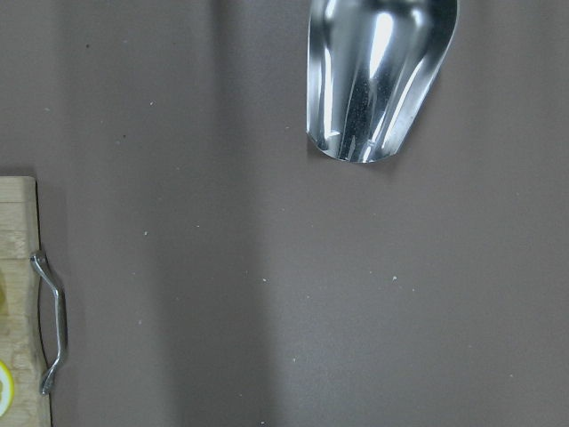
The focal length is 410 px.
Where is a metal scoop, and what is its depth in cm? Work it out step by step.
Pixel: (378, 70)
Endpoints: (307, 81), (433, 81)
Apparent size = 433 - 307 = 126 px
Physical size ≈ 9.0 cm
Distance = focal length · physical size / apparent size = 410 · 9.0 / 126 = 29.3 cm
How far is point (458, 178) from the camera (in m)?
0.317
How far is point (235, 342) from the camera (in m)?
0.336
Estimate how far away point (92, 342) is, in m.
0.343
